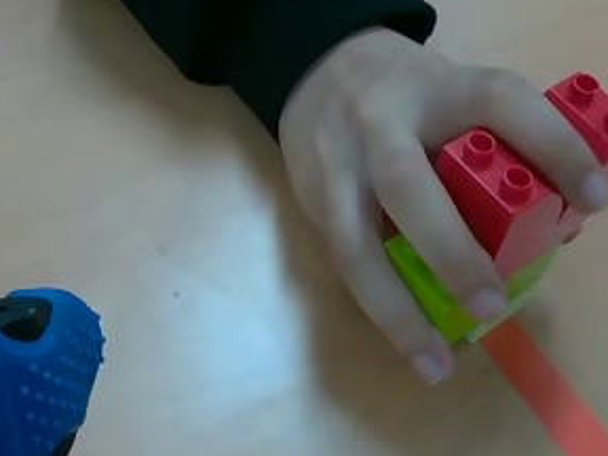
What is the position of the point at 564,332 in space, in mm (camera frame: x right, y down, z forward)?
(103, 41, 321)

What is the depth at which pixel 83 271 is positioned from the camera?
0.318 m

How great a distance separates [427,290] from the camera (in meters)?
0.274

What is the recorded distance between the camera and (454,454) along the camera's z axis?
0.288 meters

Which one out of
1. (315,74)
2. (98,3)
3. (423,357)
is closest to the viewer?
(423,357)

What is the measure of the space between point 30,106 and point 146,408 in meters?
0.147

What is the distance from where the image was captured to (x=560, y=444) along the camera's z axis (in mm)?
293

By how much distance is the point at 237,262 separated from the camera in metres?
0.326

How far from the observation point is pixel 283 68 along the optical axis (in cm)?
33.1

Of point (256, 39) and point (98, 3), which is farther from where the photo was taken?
point (98, 3)

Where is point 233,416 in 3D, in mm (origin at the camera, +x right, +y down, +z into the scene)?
(-25, 66, 290)

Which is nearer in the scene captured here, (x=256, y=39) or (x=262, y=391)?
(x=262, y=391)

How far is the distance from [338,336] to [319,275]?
28 mm

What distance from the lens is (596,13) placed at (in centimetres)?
43.3

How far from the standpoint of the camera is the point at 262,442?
28.5 centimetres

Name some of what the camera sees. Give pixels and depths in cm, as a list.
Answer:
- red brick (537, 167): 25.9 cm

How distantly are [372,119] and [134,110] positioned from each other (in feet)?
0.421

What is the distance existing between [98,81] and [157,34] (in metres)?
0.033
